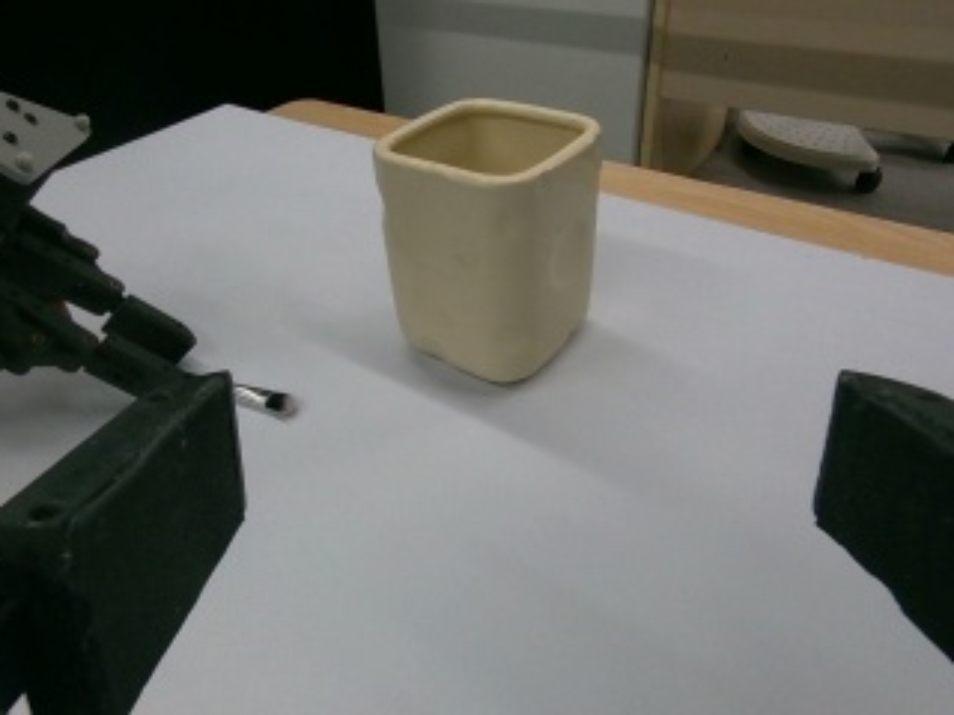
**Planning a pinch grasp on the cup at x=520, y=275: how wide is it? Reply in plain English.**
Probably around 9.5 centimetres.

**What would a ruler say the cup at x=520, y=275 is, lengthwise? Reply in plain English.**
13.4 centimetres, roughly.

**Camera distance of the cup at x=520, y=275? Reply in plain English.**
26.7 centimetres.

